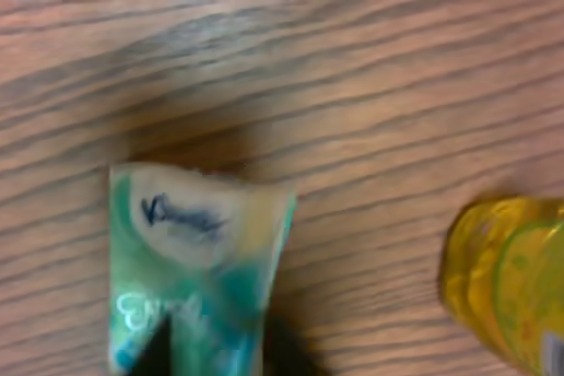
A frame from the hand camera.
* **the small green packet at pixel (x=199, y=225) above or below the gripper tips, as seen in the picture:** above
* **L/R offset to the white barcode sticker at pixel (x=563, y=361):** 88 mm to the right
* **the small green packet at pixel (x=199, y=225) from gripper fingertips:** 29 mm
